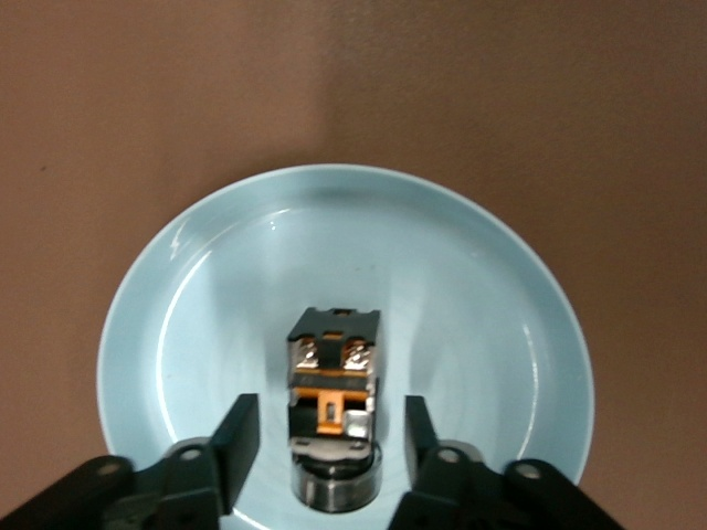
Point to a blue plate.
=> (221, 298)
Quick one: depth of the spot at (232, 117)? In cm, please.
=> It's about 15.9 centimeters away.
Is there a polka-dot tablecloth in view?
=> No
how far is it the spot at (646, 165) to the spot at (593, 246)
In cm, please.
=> I'd say 3.4 centimeters.
